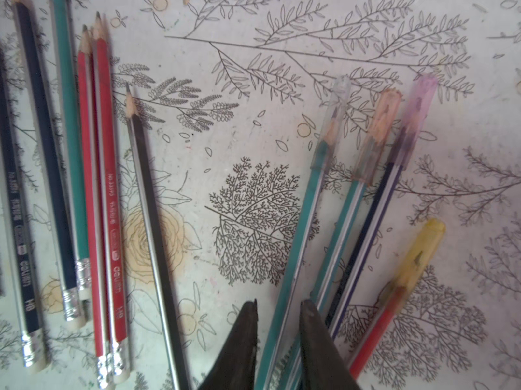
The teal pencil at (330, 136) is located 8.2 cm from the end effector's fingertips.
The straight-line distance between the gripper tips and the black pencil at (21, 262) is 13.7 cm.
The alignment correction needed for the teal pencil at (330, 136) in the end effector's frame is 2.5 cm right and 6.2 cm up.
